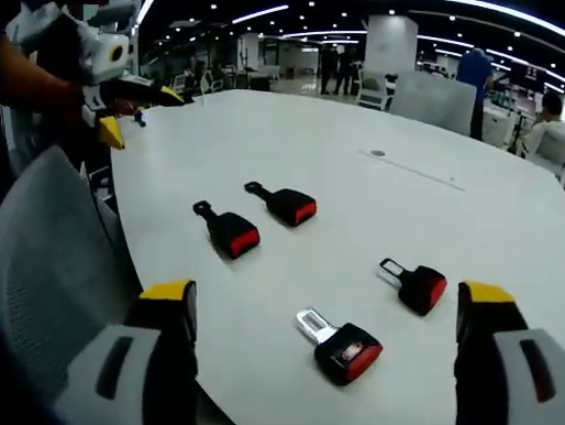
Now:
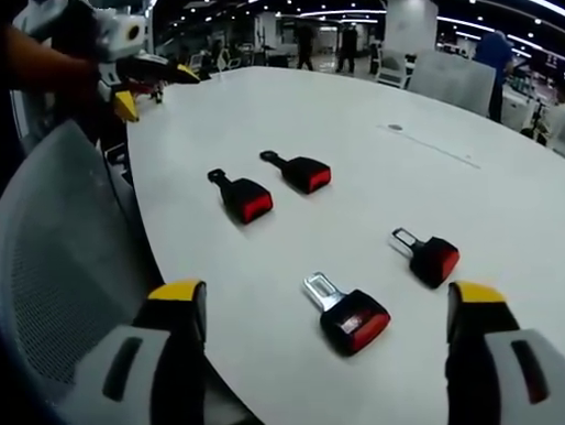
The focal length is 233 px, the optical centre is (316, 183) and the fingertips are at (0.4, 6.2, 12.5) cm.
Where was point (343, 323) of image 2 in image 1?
[337, 356]
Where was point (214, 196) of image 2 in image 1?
[201, 229]
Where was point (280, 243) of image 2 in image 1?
[269, 279]
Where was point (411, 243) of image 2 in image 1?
[399, 273]
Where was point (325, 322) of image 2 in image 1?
[320, 354]
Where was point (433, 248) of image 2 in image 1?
[421, 276]
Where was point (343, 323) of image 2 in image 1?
[337, 355]
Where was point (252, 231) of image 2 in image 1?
[240, 267]
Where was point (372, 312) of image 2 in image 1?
[364, 343]
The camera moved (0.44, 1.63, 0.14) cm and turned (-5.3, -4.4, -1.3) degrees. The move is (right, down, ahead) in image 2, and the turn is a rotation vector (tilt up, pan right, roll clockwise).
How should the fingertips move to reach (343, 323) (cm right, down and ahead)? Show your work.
Same point in image 1: (337, 356)
Lens distortion: too large to triangulate
Depth by eye ≈ 16.2 cm
Right of the camera ≈ 2.1 cm
Down from the camera ≈ 11.3 cm
From the fingertips = (right, down, depth) - fingertips = (2.1, 11.3, 16.2) - (0.4, 6.2, 12.5) = (1.7, 5.1, 3.7) cm
Would the fingertips close on that exact spot? no
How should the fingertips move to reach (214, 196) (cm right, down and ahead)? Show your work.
Same point in image 1: (201, 229)
Lens distortion: too large to triangulate
Depth by eye ≈ 33.4 cm
Right of the camera ≈ -15.7 cm
Down from the camera ≈ 2.1 cm
From the fingertips = (right, down, depth) - fingertips = (-15.7, 2.1, 33.4) - (0.4, 6.2, 12.5) = (-16.1, -4.1, 20.9) cm
Would the fingertips close on that exact spot? no
